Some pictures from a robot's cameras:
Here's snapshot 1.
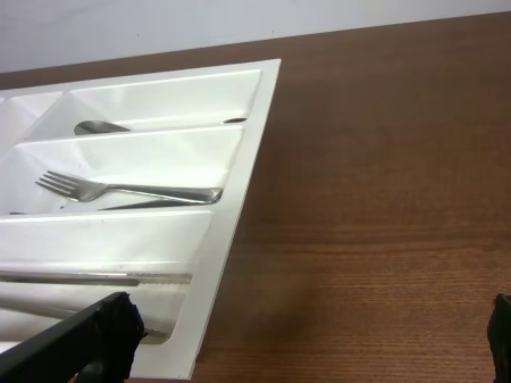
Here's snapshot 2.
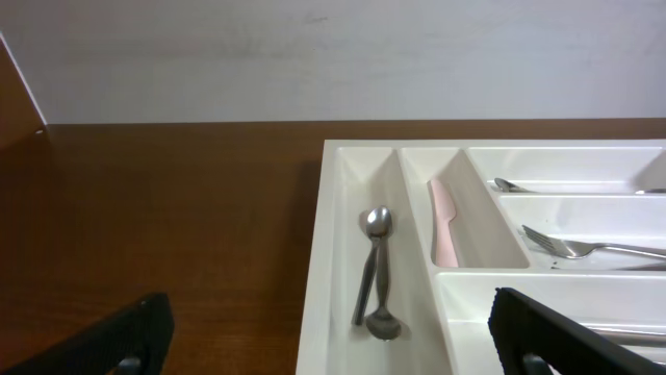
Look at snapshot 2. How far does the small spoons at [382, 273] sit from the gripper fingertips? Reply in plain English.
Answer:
The small spoons at [382, 273] sit 22.9 cm from the gripper's fingertips.
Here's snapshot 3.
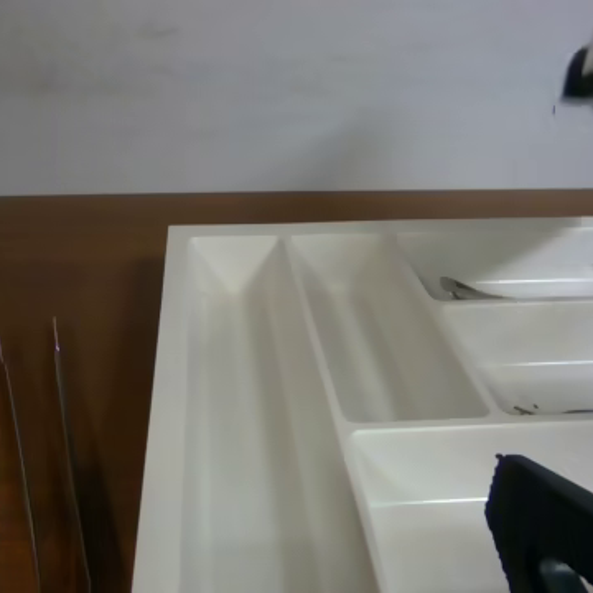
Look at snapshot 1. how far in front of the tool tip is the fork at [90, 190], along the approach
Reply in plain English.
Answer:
The approach-axis offset between the TCP and the fork at [90, 190] is 27.6 cm.
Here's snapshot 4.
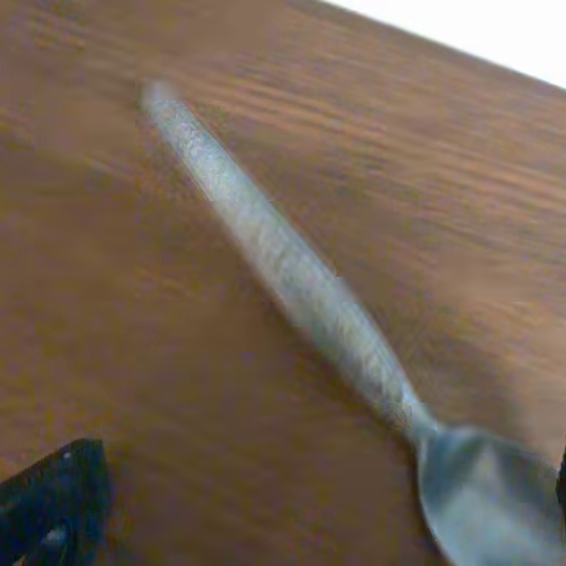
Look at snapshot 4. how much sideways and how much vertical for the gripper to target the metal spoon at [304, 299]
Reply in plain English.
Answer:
In the plane at right angles to the fingers, the tool must move to align with the metal spoon at [304, 299] by 0.7 cm to the left and 1.8 cm up.
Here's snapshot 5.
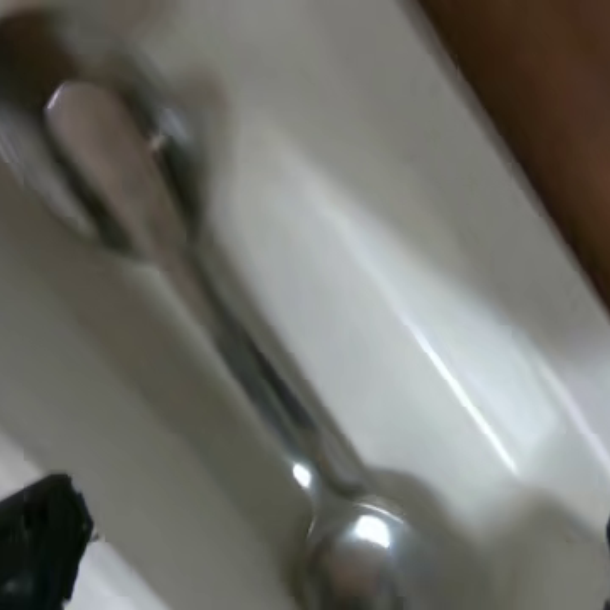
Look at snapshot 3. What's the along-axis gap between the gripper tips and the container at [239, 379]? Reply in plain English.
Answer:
The remaining forward travel before the fingers are even with the container at [239, 379] is 22.5 cm.
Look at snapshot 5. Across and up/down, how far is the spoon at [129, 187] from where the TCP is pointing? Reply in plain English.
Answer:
The in-plane displacement between the gripper axis and the spoon at [129, 187] amounts to 5.9 cm to the left and 3.8 cm up.
